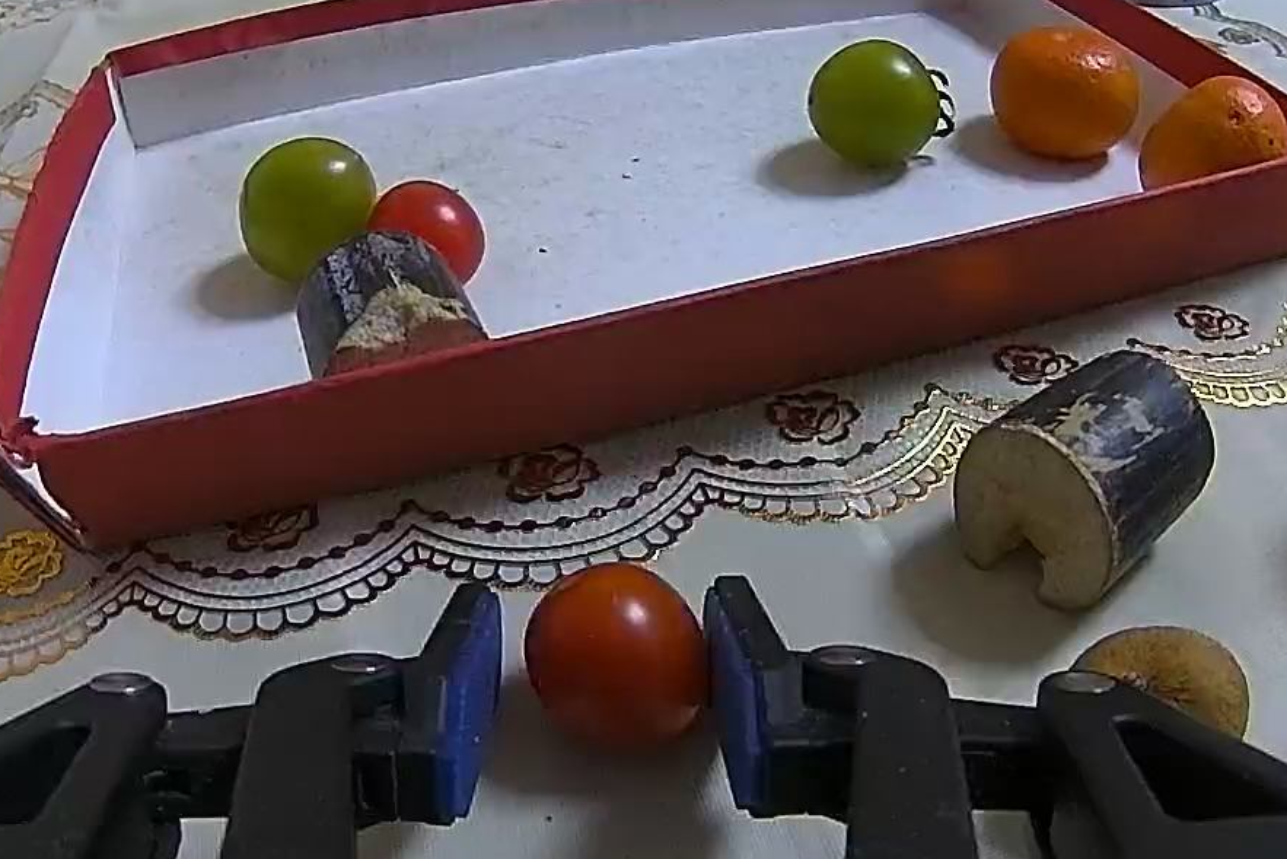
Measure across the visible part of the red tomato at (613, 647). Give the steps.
Actual size ≈ 2.6 cm
Endpoints: (602, 564), (627, 751)
Size in pixels = √((627 - 602)² + (751 - 564)²) = 189 px
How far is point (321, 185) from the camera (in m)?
0.245
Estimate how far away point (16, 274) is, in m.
0.216
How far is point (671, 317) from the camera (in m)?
0.193
